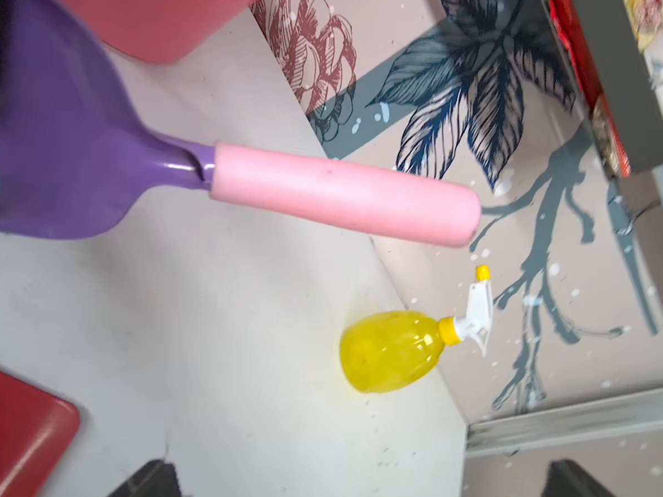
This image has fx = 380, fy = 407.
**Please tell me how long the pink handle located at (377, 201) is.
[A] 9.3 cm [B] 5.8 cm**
A

